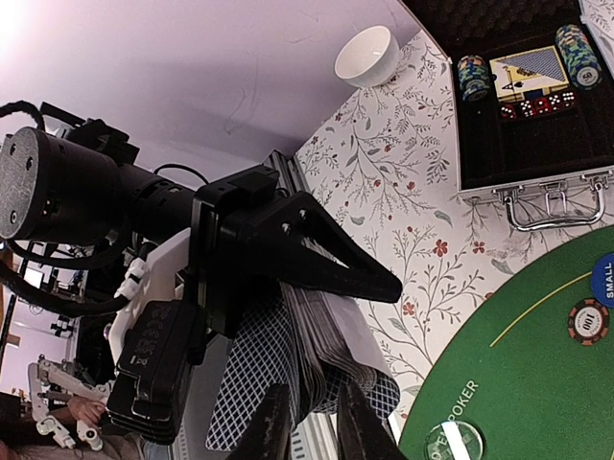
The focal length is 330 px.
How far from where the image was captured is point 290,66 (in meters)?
0.562

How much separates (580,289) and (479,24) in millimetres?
328

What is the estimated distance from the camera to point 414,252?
0.369 m

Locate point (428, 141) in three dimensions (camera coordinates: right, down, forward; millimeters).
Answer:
(159, -116, 407)

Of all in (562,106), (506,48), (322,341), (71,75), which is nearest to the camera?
(322,341)

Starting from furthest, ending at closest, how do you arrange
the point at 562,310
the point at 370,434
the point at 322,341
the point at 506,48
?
the point at 506,48 → the point at 562,310 → the point at 322,341 → the point at 370,434

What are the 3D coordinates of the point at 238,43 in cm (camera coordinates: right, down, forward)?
(-12.4, -32.7, 50.7)

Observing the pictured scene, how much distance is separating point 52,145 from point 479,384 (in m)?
0.368

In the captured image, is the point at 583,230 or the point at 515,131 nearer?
the point at 583,230

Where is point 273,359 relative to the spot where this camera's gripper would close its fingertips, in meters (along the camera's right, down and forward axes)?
(-0.017, 0.006, 0.043)

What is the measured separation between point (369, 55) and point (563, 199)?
393mm

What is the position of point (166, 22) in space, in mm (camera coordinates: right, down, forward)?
(-241, -349, 444)

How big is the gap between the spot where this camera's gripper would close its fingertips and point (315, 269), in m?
0.059

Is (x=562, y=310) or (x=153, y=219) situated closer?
(x=153, y=219)

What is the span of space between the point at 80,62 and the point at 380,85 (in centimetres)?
54.7

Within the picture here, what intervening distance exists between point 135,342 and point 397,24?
2.129 ft

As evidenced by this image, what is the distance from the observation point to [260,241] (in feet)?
0.453

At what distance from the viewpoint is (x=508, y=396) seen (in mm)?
233

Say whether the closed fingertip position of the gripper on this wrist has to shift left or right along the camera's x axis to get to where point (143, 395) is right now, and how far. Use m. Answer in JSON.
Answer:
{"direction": "left", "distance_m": 0.052}

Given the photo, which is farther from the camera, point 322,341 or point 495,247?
point 495,247

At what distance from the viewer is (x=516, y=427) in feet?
0.705

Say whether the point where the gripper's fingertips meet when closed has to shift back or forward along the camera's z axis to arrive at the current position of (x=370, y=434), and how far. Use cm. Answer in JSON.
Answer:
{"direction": "back", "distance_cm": 3.1}

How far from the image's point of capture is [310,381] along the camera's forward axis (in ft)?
0.364

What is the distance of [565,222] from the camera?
0.242 metres

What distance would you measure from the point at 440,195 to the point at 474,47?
20.7 centimetres

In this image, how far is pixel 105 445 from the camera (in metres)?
0.663

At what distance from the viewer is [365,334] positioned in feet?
0.436
